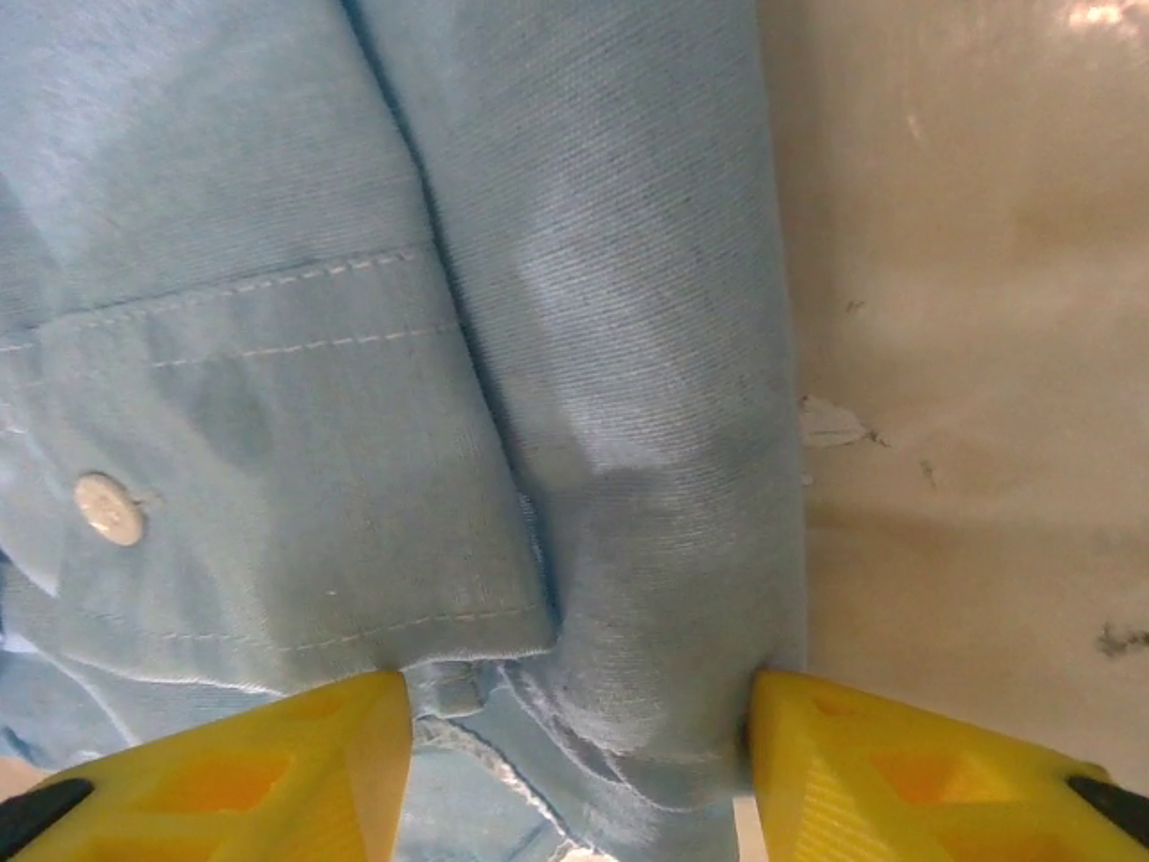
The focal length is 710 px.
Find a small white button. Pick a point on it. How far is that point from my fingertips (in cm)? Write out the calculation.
Where the fingertips would meet: at (579, 705), depth ≈ 9.3 cm
Small white button: at (105, 503), depth ≈ 9.9 cm
Ahead = object depth - fingertip depth = 9.9 - 9.3 = 0.6 cm
Right of the fingertips ≈ -6.7 cm
Down from the fingertips ≈ -2.6 cm
Straight-line distance = √(ahead² + right² + down²) = √(0.6² + (-6.7)² + (-2.6)²) = 7.2 cm
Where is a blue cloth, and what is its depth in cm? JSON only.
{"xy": [397, 288], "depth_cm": 7.6}
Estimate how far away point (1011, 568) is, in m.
0.082
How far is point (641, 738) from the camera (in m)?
0.089
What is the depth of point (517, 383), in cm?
7.8
